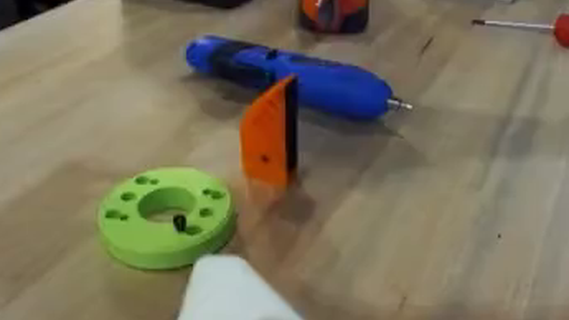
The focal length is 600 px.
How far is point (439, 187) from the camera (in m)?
0.47
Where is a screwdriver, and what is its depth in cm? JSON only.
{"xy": [342, 88], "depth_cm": 51.8}
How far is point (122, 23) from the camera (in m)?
0.68
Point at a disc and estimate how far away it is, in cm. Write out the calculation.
Position in the image: (169, 241)
Endpoints: (98, 218), (235, 218)
Size in the image = 235 - 98 = 137 px
Real size ≈ 8.8 cm
Depth = focal length · real size / size in the image = 600 · 8.8 / 137 = 38.5 cm
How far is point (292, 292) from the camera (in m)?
0.38
